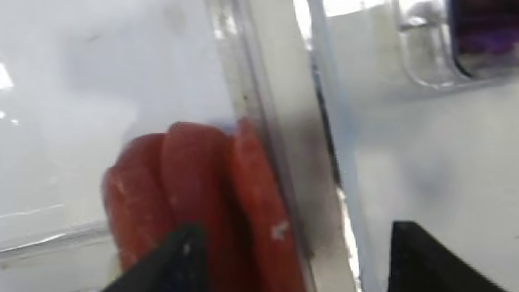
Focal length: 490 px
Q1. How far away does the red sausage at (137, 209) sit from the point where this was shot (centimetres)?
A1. 15.5 cm.

